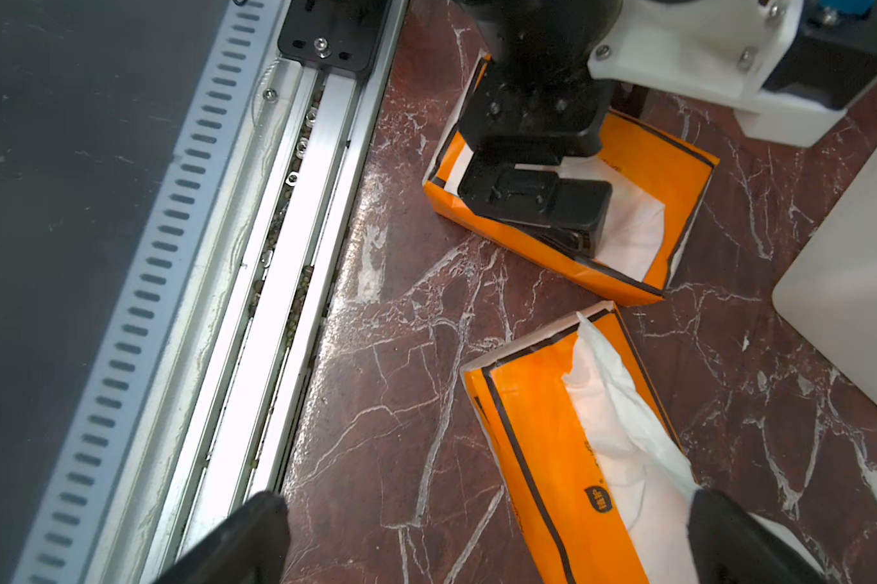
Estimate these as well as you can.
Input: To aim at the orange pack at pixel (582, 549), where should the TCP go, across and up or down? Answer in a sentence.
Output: To line the gripper up with the orange pack at pixel (582, 549), it should move 1.8 inches right and 4.8 inches down.
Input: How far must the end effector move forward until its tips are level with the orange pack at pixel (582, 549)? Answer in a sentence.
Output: Depth-wise, along the approach, the orange pack at pixel (582, 549) lies in front of the fingers by 2.7 inches.
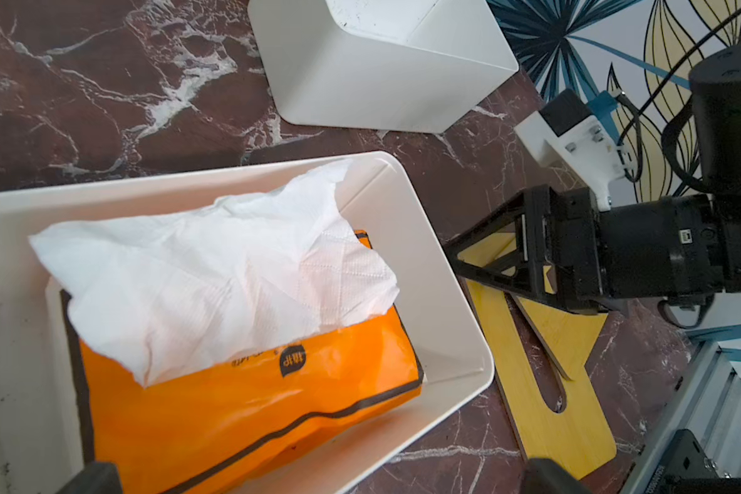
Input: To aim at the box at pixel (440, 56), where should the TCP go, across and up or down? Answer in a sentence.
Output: To line the gripper up with the box at pixel (440, 56), it should move 3.6 inches right and 2.3 inches up.
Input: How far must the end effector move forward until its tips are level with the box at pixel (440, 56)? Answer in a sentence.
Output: Depth-wise, along the approach, the box at pixel (440, 56) lies in front of the fingers by 11.1 inches.
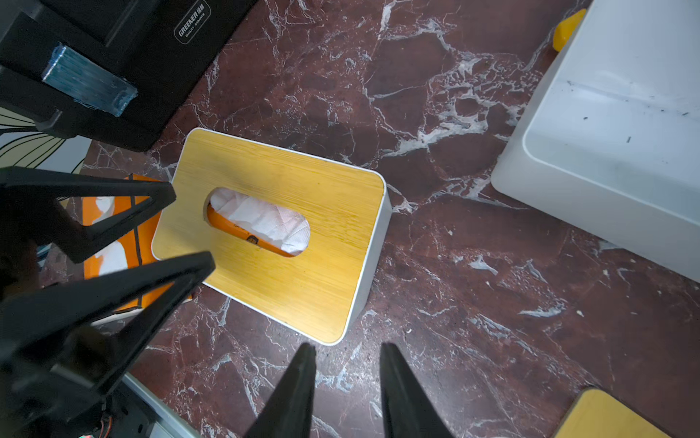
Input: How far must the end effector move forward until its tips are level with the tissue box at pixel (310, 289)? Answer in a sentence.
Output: Depth-wise, along the approach, the tissue box at pixel (310, 289) lies in front of the fingers by 3.4 inches.
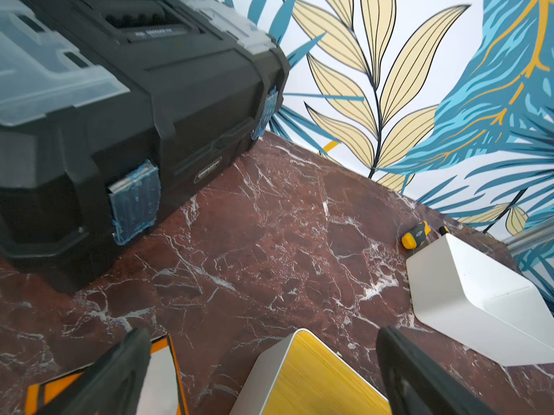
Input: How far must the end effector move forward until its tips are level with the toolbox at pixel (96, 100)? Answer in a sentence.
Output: Depth-wise, along the approach, the toolbox at pixel (96, 100) lies in front of the fingers by 4.6 inches.
